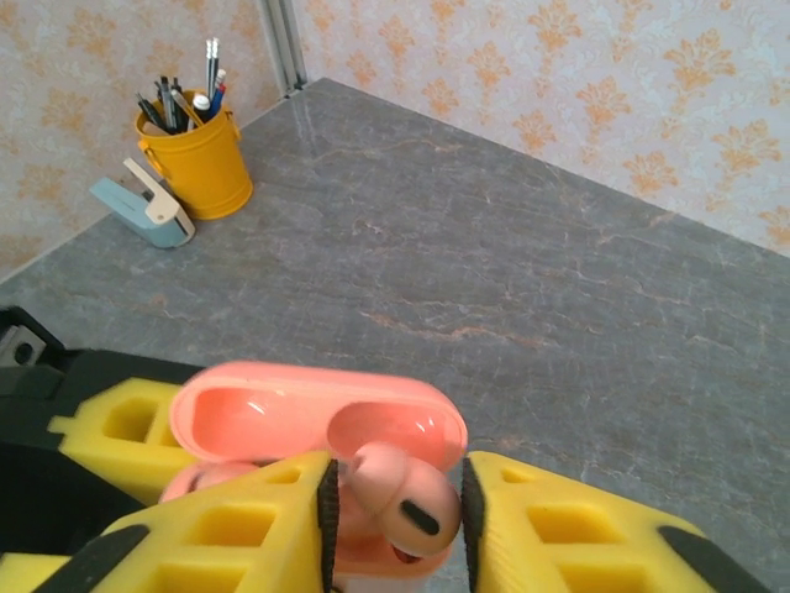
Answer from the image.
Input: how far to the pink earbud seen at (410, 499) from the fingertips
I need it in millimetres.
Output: Around 6 mm to the pink earbud seen at (410, 499).
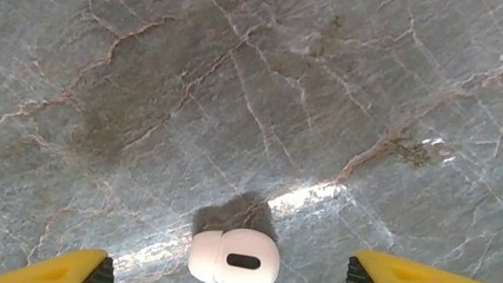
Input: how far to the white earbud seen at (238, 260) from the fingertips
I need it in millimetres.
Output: Around 17 mm to the white earbud seen at (238, 260).
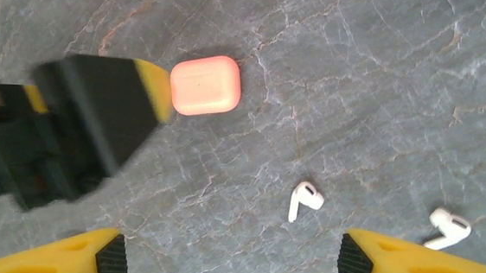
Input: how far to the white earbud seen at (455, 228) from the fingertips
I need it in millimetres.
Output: Around 189 mm to the white earbud seen at (455, 228).
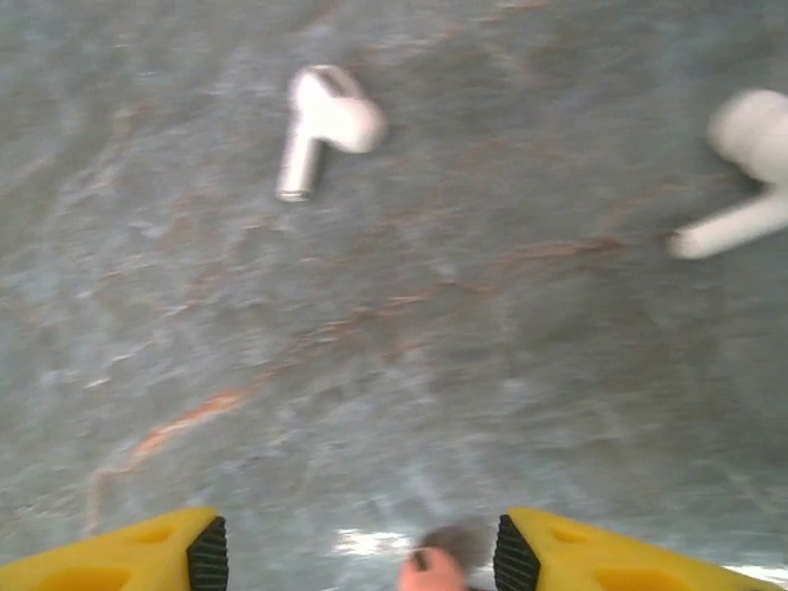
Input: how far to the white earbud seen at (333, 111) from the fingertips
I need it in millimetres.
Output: Around 93 mm to the white earbud seen at (333, 111).
